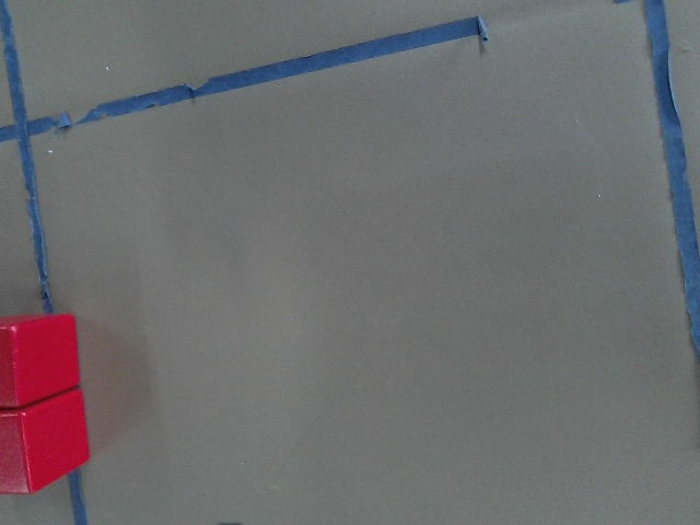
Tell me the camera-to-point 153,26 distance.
Roughly 0.325 m
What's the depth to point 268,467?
Roughly 0.320 m
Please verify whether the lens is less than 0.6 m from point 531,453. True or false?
True
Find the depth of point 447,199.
Roughly 0.295 m
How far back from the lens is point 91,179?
Roughly 0.336 m
